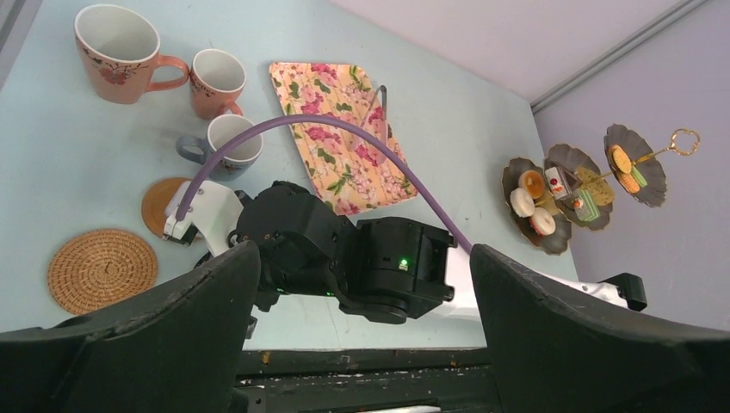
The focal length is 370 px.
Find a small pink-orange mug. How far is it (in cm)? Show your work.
Pixel: (219, 72)
Endpoints: (190, 84), (244, 84)
Span in the image = 244 − 190 = 54 px
Actual span ≈ 6.8 cm
Depth = focal length × actual span ÷ span in the image = 370 × 6.8 ÷ 54 = 46.6 cm
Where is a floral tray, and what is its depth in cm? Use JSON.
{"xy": [325, 89], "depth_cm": 68.9}
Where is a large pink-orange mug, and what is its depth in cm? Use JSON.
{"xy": [117, 38], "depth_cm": 45.0}
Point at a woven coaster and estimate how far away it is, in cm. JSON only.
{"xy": [102, 268], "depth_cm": 40.6}
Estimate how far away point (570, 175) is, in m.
0.757
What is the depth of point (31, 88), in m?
0.439
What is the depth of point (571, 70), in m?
1.024
